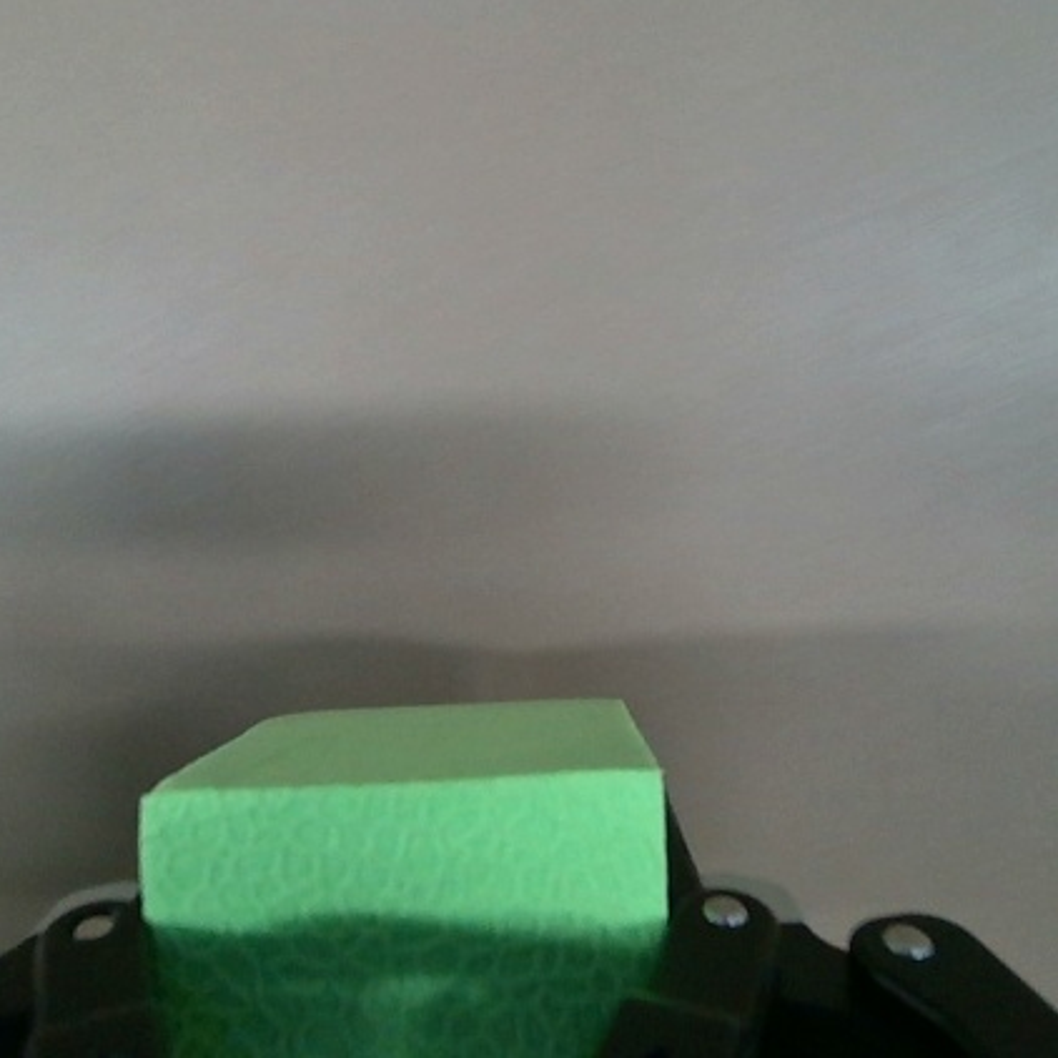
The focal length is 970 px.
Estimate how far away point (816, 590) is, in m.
0.21
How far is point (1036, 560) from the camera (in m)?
0.21
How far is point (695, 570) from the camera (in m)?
0.22
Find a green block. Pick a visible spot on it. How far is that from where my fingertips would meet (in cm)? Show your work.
Where the fingertips would meet: pixel (441, 813), depth ≈ 16.4 cm
Green block: pixel (407, 881), depth ≈ 10.8 cm
Ahead = object depth − fingertip depth = 10.8 − 16.4 = -5.6 cm
Right of the fingertips ≈ 0.0 cm
Down from the fingertips ≈ -1.3 cm
Total distance = √(ahead² + right² + down²) = √((-5.6)² + 0.0² + (-1.3)²) = 5.7 cm
